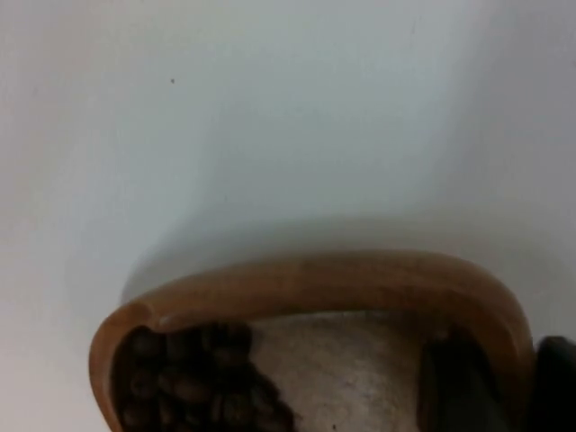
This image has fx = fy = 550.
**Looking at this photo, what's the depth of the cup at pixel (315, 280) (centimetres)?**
11.2 cm

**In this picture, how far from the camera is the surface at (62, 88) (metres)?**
0.138 m

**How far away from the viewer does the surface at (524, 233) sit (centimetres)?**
12.5 cm

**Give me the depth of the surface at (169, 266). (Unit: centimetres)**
13.9 cm

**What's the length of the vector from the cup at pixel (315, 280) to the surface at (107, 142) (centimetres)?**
6.5 cm

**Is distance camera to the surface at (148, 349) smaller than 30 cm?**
yes

